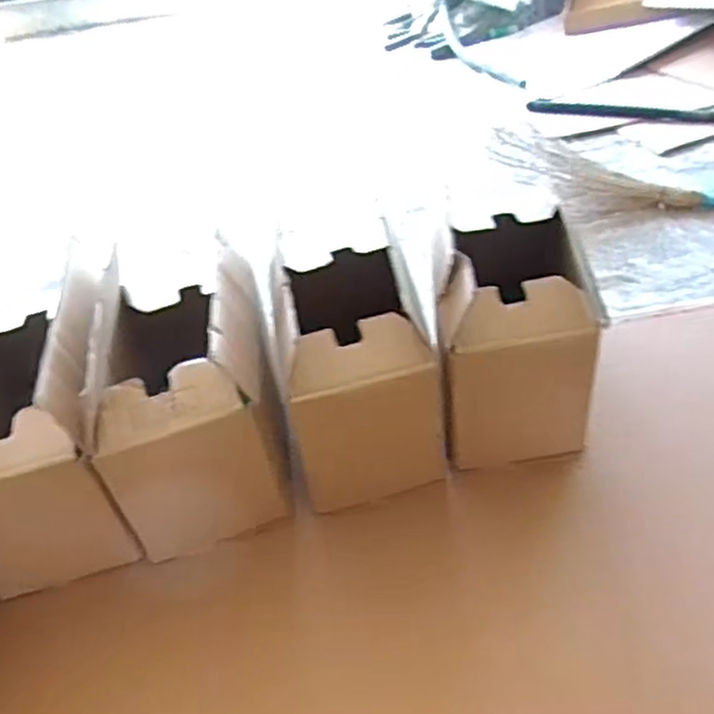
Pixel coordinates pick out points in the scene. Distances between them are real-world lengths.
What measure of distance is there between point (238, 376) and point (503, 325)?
0.22m

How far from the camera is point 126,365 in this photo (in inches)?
27.10

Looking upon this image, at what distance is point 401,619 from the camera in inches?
27.09

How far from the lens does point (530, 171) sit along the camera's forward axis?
7.929 ft

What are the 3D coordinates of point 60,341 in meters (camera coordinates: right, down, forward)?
(-0.237, -0.012, 0.578)

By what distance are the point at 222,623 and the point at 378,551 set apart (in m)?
0.16

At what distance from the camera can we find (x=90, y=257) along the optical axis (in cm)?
64.6

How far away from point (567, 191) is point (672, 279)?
0.49m

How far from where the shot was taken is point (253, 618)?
681 millimetres

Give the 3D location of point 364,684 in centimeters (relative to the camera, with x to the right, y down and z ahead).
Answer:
(0.7, 30.7, 67.5)

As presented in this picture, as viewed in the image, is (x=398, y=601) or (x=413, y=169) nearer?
(x=398, y=601)

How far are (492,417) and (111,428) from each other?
1.083 feet

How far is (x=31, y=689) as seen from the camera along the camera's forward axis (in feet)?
2.03

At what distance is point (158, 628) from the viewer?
0.67m

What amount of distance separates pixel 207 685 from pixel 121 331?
339 millimetres

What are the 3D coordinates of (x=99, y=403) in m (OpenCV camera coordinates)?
(-0.210, 0.038, 0.588)

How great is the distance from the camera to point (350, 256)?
0.70 meters

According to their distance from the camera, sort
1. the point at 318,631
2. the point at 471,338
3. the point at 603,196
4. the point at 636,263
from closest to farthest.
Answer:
the point at 471,338 → the point at 318,631 → the point at 636,263 → the point at 603,196

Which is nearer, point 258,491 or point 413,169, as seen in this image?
point 258,491

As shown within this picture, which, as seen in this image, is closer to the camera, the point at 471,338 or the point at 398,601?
the point at 471,338

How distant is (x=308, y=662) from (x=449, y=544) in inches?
6.75

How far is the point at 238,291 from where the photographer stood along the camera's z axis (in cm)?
65.1

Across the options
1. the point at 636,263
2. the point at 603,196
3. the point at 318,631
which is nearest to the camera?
the point at 318,631
